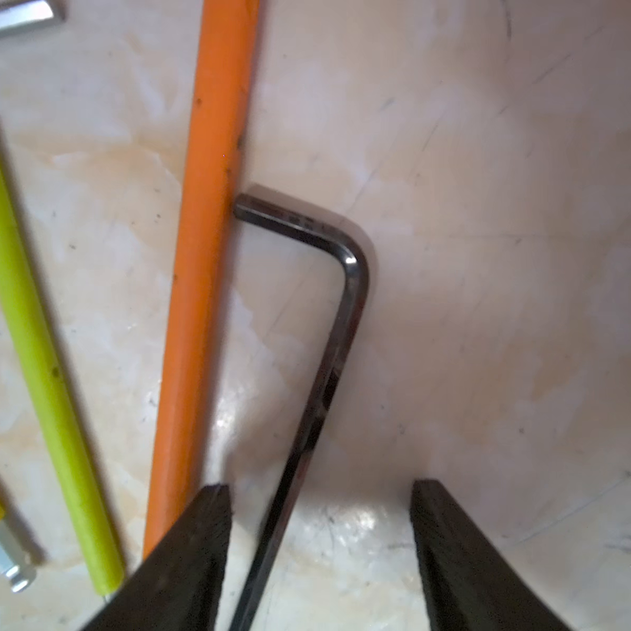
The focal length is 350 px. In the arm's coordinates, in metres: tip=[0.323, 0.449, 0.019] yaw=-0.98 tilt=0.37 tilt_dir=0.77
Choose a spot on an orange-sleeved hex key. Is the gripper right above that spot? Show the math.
Orange-sleeved hex key: at (220, 80)
Spot straight below the gripper: (316, 505)
Gap right in the image ≈ -0.020 m
Gap up in the image ≈ 0.099 m
Image right, in the arm's axes = (cos(yaw), sin(yaw)) = (cos(-0.98), sin(-0.98)) = (0.557, -0.830)
Image up, in the arm's axes = (-sin(yaw), cos(yaw)) = (0.830, 0.557)
Move = gap right × image right + gap up × image up = -0.020 × (0.557, -0.830) + 0.099 × (0.830, 0.557) = (0.071, 0.072) m
Target = tip + move = (0.323, 0.449) + (0.071, 0.072) = (0.394, 0.521) m
Distance to move = √(0.071² + 0.072²) = 0.101 m
Lined up (within 0.02 m)? 0.101 ≥ 0.02, so no
